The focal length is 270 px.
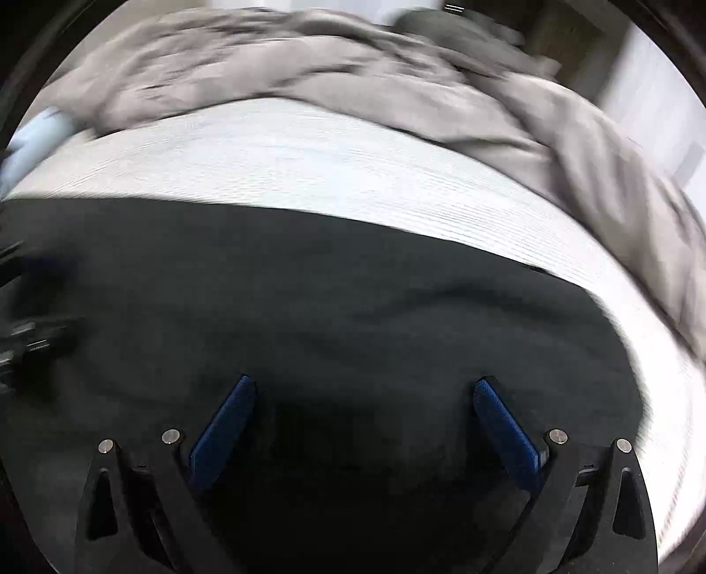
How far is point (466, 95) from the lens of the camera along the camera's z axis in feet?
1.085

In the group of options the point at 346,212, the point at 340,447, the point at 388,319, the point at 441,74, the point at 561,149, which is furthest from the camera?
the point at 441,74

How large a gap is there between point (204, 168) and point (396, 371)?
269 millimetres

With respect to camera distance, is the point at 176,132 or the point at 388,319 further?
the point at 176,132

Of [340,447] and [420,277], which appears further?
[420,277]

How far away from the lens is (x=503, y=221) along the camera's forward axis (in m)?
0.274

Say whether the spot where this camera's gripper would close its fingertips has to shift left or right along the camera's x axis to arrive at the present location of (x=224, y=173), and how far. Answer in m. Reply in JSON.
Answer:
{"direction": "left", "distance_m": 0.136}

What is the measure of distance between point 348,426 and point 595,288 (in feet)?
1.056

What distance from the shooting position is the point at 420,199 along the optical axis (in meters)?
0.258

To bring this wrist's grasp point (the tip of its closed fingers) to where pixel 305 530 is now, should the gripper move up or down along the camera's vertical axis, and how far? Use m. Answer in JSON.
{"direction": "down", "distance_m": 0.049}

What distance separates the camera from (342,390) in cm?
10.1

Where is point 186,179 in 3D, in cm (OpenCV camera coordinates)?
(-17.2, -11.7, 21.0)

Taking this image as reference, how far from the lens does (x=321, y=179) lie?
9.62 inches

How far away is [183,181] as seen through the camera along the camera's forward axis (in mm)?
207

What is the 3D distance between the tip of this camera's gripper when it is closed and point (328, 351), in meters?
0.029

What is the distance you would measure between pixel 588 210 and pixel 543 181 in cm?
8.7

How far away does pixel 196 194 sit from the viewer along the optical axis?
0.647 feet

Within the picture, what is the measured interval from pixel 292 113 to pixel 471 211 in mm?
325

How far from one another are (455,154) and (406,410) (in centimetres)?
39.7

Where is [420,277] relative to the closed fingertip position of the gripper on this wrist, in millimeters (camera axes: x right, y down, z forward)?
(28, -47, 2)

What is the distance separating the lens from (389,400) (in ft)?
0.330

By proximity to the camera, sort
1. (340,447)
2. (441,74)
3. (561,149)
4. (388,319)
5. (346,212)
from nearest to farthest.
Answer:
1. (340,447)
2. (388,319)
3. (346,212)
4. (561,149)
5. (441,74)

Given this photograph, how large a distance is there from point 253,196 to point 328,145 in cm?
14.7

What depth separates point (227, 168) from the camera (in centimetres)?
23.1

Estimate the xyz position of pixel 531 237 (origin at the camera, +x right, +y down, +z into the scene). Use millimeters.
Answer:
(198, -71, 267)

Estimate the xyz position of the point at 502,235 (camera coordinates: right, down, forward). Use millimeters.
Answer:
(149, -68, 256)

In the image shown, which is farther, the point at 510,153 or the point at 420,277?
the point at 510,153
